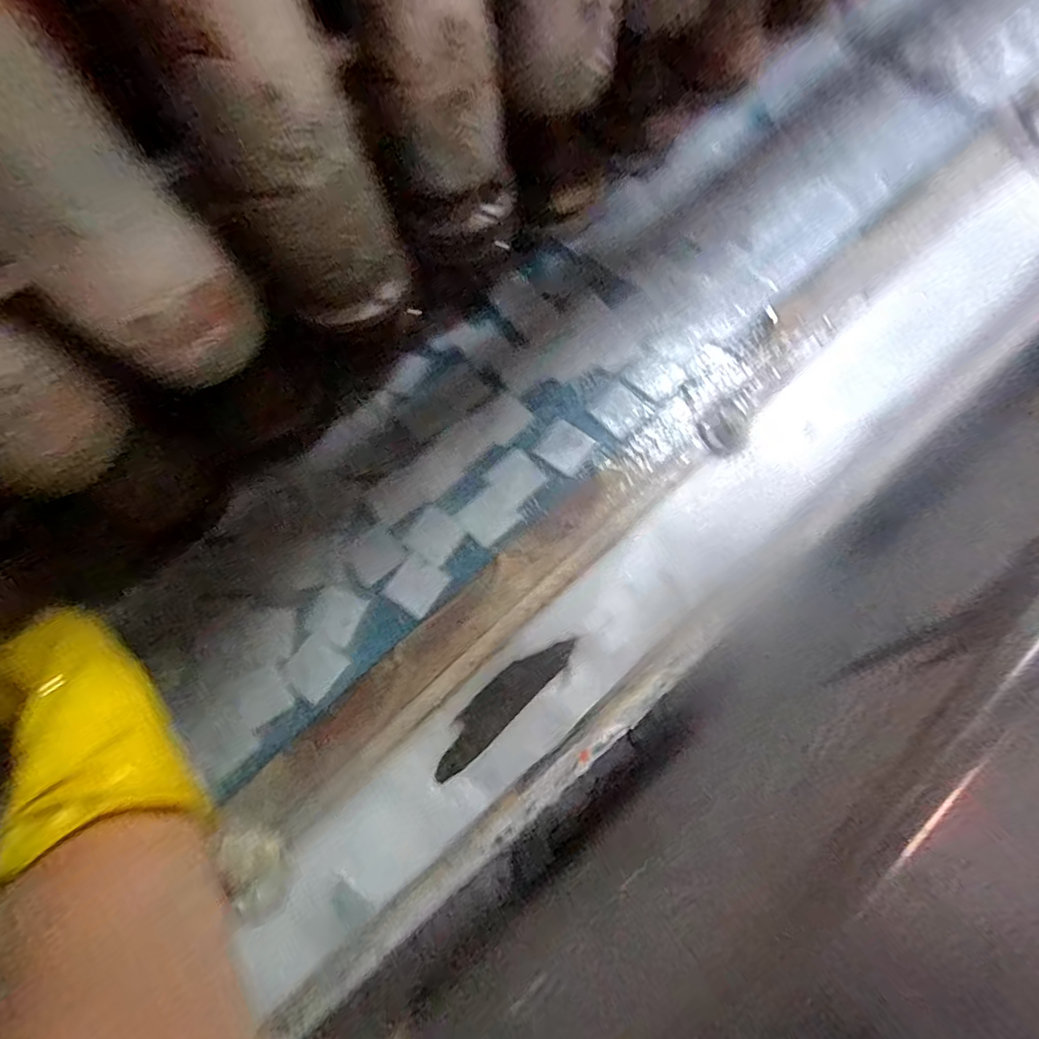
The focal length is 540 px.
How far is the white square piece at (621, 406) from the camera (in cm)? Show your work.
Edge pixels: (600, 392), (638, 430)
True size ≈ 5.6 cm
Apparent size = sqrt((638 - 600)^2 + (430 - 392)^2) = 54 px
Distance from the camera = focal length * true size / apparent size = 540 * 5.6 / 54 = 56.0 cm
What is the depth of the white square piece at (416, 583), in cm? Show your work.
Edge pixels: (440, 567), (405, 612)
True size ≈ 5.6 cm
Apparent size = sqrt((440 - 405)^2 + (612 - 567)^2) = 57 px
Distance from the camera = focal length * true size / apparent size = 540 * 5.6 / 57 = 53.1 cm
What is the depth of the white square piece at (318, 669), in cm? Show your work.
Edge pixels: (332, 647), (296, 693)
True size ≈ 5.5 cm
Apparent size = sqrt((332 - 296)^2 + (693 - 647)^2) = 58 px
Distance from the camera = focal length * true size / apparent size = 540 * 5.5 / 58 = 51.2 cm
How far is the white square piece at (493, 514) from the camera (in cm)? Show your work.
Edge pixels: (474, 541), (521, 499)
True size ≈ 6.2 cm
Apparent size = sqrt((521 - 474)^2 + (541 - 499)^2) = 63 px
Distance from the camera = focal length * true size / apparent size = 540 * 6.2 / 63 = 53.1 cm
